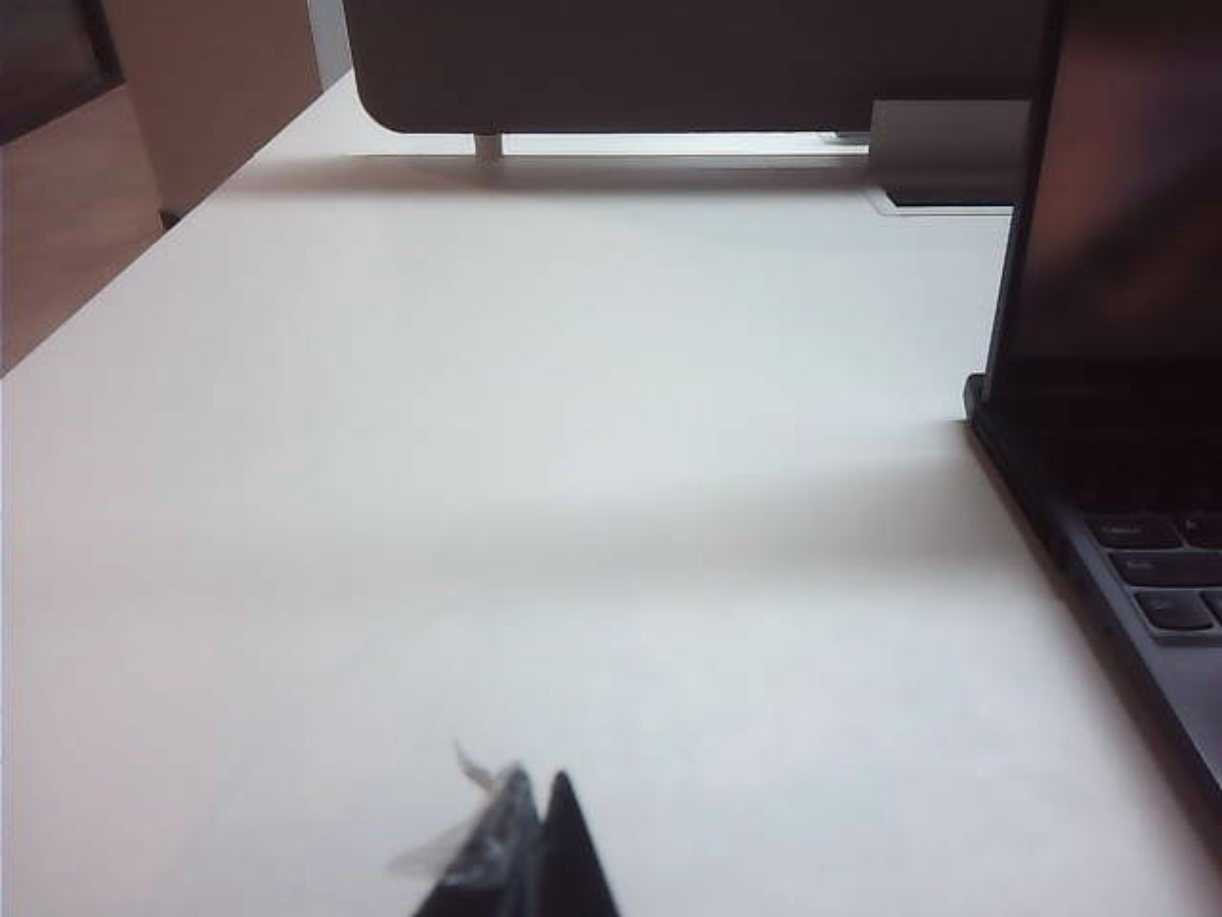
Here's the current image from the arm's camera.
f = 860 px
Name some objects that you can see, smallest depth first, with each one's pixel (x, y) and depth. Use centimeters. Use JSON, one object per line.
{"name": "black monitor", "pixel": [1114, 272], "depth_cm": 34.8}
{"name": "black laptop", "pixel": [1096, 402], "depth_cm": 36.6}
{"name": "black monitor", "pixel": [451, 65], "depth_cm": 68.9}

